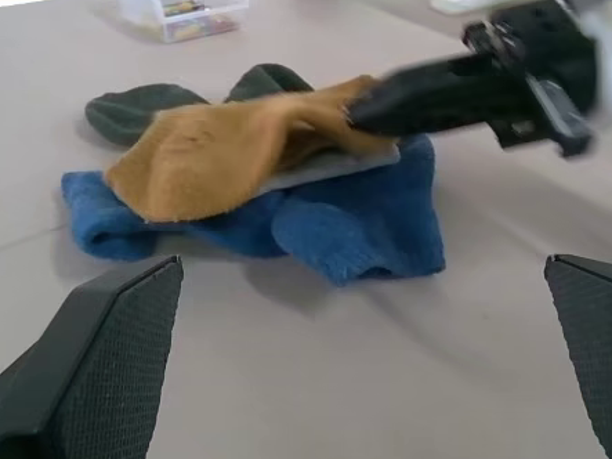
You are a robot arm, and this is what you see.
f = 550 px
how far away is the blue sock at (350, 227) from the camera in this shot 0.267 m
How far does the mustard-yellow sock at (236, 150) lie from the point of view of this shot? 0.278 m
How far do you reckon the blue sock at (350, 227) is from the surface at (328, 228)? 0.013 m
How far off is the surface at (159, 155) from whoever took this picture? 0.268 m
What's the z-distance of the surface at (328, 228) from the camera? 0.261 m
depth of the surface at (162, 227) 0.279 m
